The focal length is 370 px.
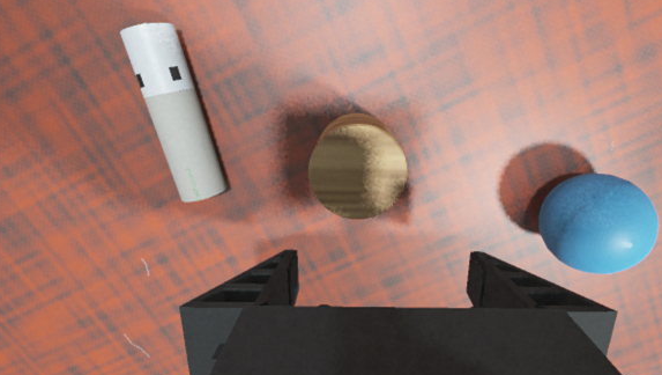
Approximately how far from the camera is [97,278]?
0.186 meters

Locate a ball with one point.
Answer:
(599,223)

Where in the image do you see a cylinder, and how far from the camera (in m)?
[357, 167], 0.127 m

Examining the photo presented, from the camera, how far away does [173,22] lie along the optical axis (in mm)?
150

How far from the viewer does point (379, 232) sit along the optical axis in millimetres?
171

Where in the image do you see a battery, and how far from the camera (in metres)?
(175, 109), 0.142 metres

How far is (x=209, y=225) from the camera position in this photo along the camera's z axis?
6.87 inches

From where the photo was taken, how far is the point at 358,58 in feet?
0.489

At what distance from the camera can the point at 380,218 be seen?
0.168 m

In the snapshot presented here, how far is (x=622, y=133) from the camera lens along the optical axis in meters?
0.151
